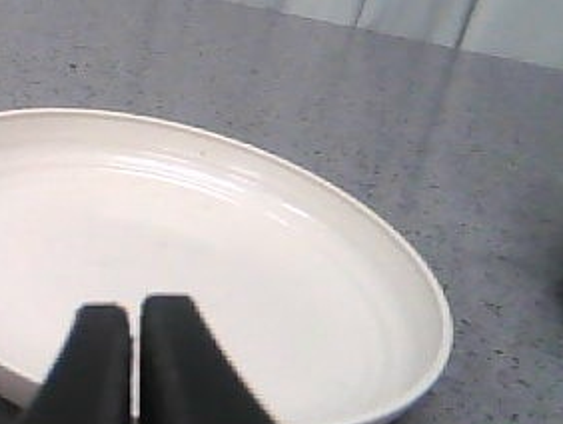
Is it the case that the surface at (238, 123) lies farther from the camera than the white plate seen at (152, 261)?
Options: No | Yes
Yes
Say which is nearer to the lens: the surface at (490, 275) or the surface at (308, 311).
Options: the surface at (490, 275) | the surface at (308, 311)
the surface at (308, 311)
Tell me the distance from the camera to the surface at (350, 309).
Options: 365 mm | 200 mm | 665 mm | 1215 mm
365 mm
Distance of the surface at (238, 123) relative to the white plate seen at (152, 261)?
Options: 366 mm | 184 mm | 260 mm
184 mm
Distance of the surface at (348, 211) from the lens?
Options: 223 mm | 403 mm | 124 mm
403 mm
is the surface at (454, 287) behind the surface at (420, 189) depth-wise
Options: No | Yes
No
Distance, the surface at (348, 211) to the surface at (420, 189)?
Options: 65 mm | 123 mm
123 mm
